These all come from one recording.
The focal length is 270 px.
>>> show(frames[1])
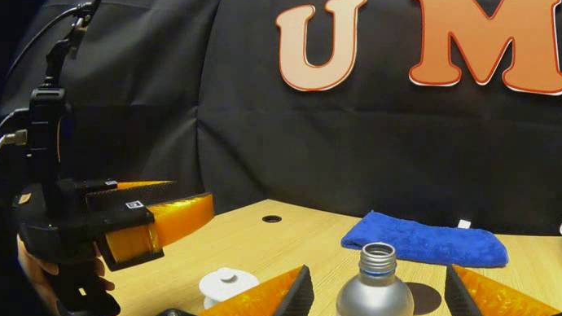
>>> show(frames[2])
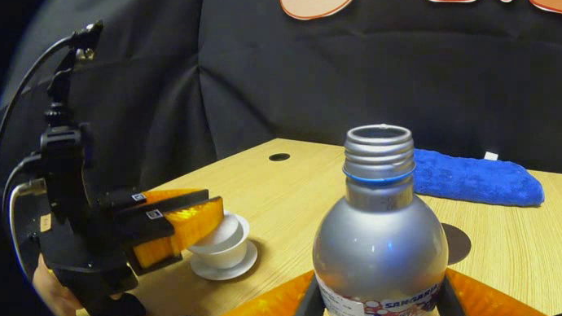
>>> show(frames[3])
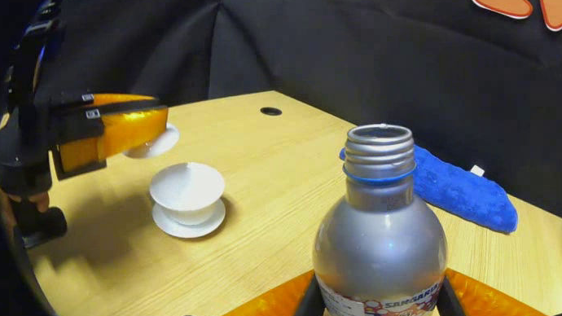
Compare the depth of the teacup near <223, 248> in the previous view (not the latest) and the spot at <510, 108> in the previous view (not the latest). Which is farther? The spot at <510, 108> in the previous view (not the latest).
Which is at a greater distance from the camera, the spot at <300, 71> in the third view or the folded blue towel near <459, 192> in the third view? The spot at <300, 71> in the third view.
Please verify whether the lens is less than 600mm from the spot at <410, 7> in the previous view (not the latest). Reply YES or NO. YES.
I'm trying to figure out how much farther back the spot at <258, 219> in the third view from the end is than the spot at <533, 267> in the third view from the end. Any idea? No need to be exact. 421mm.
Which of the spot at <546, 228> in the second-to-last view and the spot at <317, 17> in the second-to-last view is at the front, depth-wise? The spot at <546, 228> in the second-to-last view.
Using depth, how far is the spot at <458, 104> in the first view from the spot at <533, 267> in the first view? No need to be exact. 418mm.
